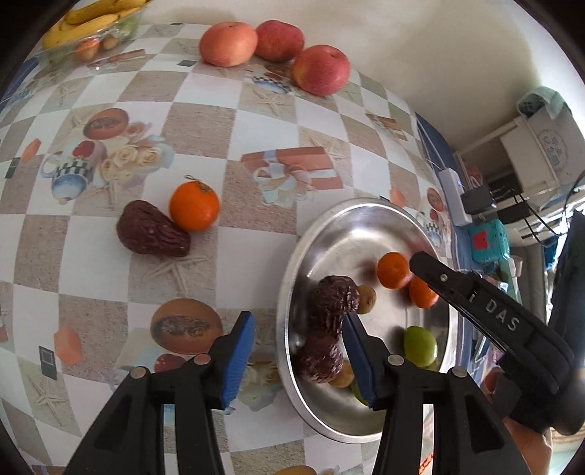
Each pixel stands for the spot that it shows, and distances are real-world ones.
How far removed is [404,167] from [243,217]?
236 mm

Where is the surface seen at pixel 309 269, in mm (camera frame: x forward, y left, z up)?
(176, -10, -10)

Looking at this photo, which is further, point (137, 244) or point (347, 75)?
point (347, 75)

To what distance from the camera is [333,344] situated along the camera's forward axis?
0.146 meters

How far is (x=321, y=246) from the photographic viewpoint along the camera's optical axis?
17.8cm

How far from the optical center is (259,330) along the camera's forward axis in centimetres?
15.4

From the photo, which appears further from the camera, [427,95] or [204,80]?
[427,95]

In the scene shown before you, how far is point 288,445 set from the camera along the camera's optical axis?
13.8cm

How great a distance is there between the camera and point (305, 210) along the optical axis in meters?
0.190

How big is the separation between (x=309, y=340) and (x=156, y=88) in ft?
0.874

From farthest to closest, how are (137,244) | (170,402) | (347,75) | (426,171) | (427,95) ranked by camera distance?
(427,95) → (426,171) → (347,75) → (137,244) → (170,402)

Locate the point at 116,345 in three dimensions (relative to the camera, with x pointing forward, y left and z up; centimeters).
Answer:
(10.5, 12.0, -5.9)

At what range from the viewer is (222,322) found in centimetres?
14.3

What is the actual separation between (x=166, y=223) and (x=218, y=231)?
42 millimetres

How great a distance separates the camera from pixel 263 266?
0.166 m

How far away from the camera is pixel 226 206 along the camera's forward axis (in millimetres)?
161

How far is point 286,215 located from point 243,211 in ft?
0.116

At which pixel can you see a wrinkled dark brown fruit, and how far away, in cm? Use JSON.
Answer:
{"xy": [331, 305], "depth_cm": 15.3}
